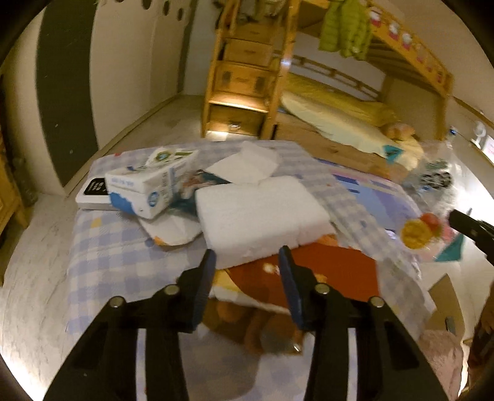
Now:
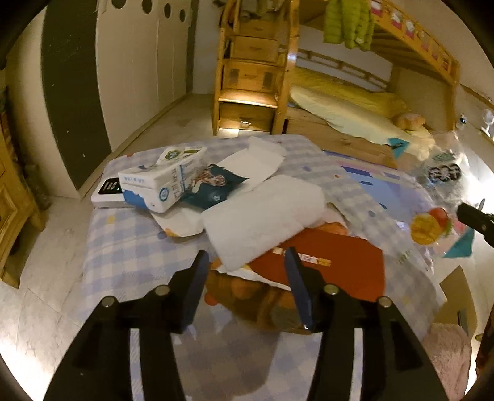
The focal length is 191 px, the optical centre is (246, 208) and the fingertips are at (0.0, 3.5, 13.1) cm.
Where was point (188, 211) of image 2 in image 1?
[178, 218]
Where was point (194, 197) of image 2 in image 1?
[183, 203]
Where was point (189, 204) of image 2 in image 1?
[179, 211]
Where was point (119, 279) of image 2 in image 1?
[105, 288]
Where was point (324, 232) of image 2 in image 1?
[318, 244]
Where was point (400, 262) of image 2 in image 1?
[392, 273]
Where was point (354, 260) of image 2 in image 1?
[349, 272]
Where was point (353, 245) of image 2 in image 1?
[346, 256]
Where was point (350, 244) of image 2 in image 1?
[344, 255]
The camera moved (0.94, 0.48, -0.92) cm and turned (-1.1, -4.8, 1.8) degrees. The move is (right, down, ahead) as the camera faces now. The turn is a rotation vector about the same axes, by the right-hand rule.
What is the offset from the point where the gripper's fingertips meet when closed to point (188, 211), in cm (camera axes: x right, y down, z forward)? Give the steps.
Match in image 1: (178, 218)
Lens distortion: small
Corrected for the turn = (178, 218) rotated by (1.1, 4.8, -1.8) degrees = (196, 216)
Shift in x = 196 − 188 = 8 px, too small to triangulate
Depth by eye ≈ 20.9 cm
Right of the camera ≈ -6.5 cm
Down from the camera ≈ 0.3 cm
Offset = (right, down, depth) − fingertips = (-6.5, 0.3, 20.9) − (0.0, 3.5, 13.1) = (-6.5, -3.2, 7.8) cm
Would closing now pinch that exact spot? no
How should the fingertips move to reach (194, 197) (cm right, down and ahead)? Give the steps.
Match in image 1: (183, 203)
Lens distortion: small
Corrected for the turn = (183, 203) rotated by (1.1, 4.8, -1.8) degrees = (200, 201)
Shift in x = 200 − 194 = 6 px, too small to triangulate
Depth by eye ≈ 20.6 cm
Right of the camera ≈ -5.8 cm
Down from the camera ≈ -1.3 cm
Offset = (right, down, depth) − fingertips = (-5.8, -1.3, 20.6) − (0.0, 3.5, 13.1) = (-5.8, -4.8, 7.5) cm
Would closing now pinch that exact spot? no
